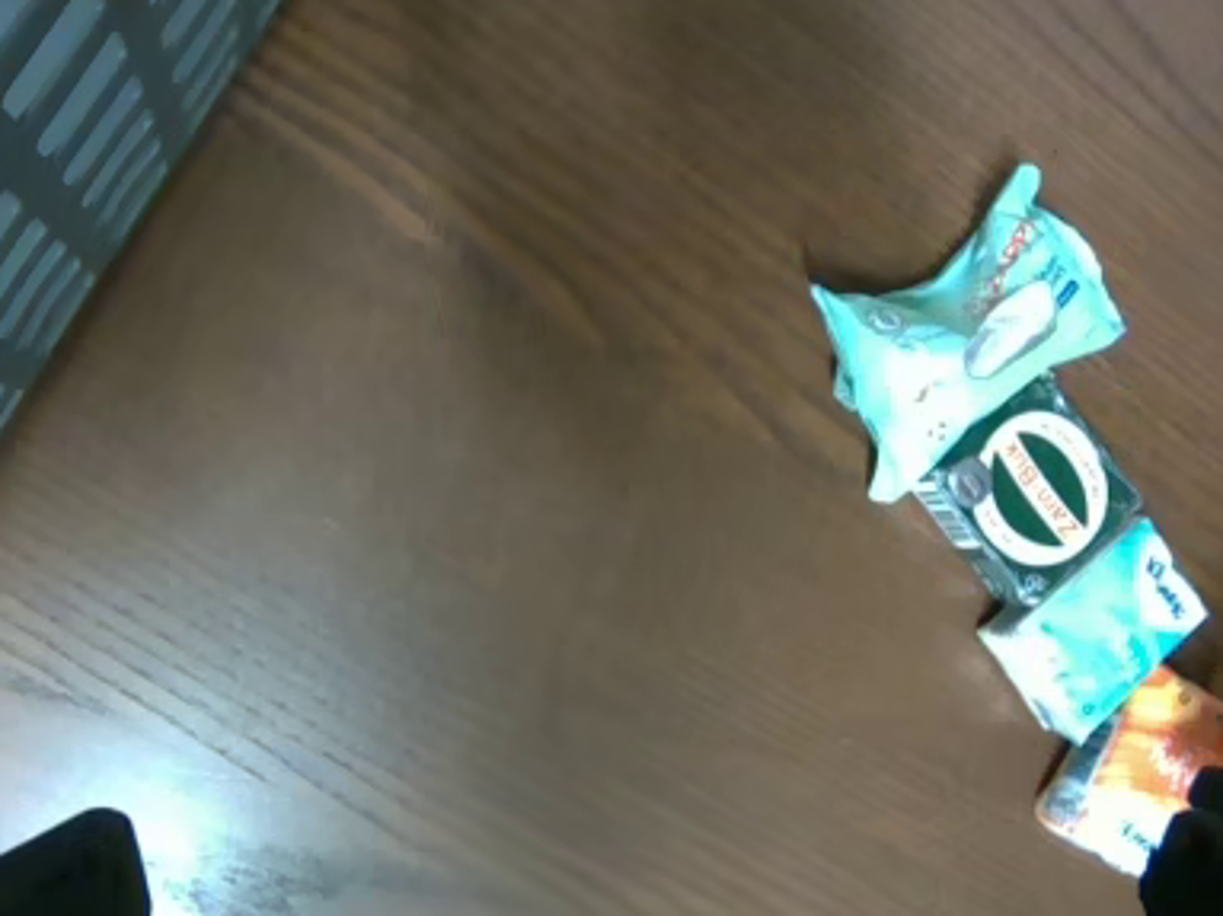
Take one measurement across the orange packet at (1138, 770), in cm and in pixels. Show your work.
True size ≈ 7.5 cm
Edges: (1077, 844), (1206, 690)
Apparent size = √((1206 - 1077)² + (844 - 690)²) = 201 px
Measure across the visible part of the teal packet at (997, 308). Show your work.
True size ≈ 10.5 cm
Edges: (844, 401), (1090, 253)
Apparent size = √((1090 - 844)² + (401 - 253)²) = 287 px
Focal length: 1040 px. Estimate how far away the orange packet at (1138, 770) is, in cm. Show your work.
Distance = focal length · true size / apparent size = 1040 · 7.5 / 201 = 38.8 cm
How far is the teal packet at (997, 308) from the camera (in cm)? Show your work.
Distance = focal length · true size / apparent size = 1040 · 10.5 / 287 = 38.0 cm
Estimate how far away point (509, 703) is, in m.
0.354
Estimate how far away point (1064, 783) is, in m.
0.391
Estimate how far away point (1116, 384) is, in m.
0.411
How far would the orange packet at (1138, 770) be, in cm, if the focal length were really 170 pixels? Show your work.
Distance = focal length · true size / apparent size = 170 · 7.5 / 201 = 6.3 cm
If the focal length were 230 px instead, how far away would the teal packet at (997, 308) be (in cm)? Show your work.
Distance = focal length · true size / apparent size = 230 · 10.5 / 287 = 8.4 cm
